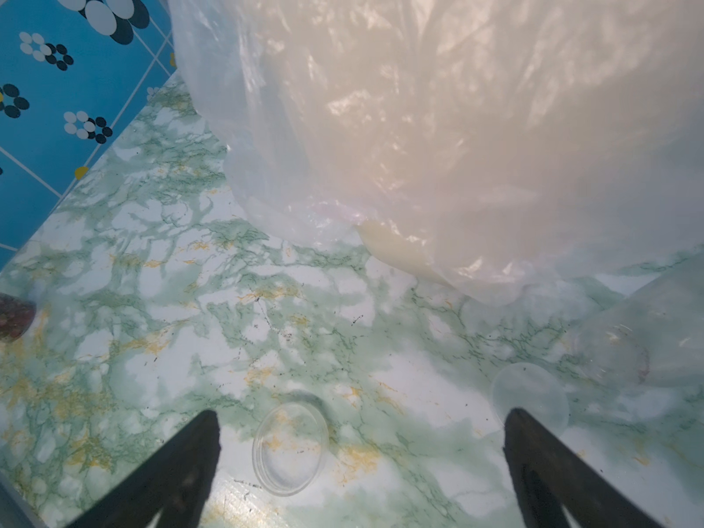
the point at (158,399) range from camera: 12.3 inches
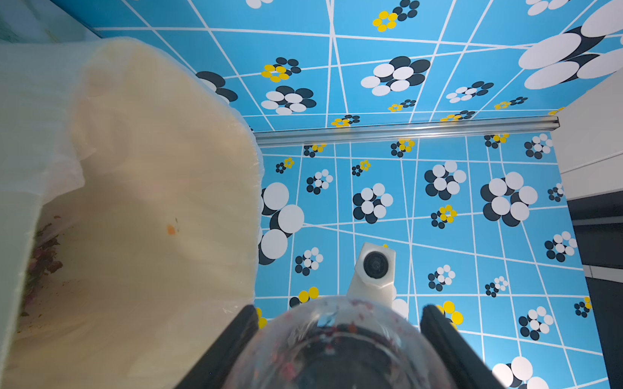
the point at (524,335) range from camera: 22.6 inches
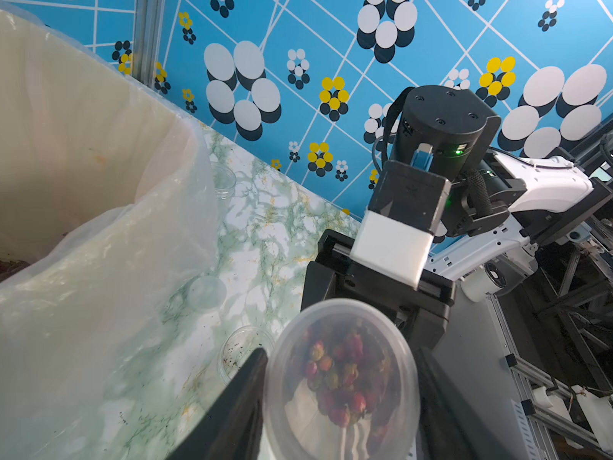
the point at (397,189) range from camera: 4.4 inches
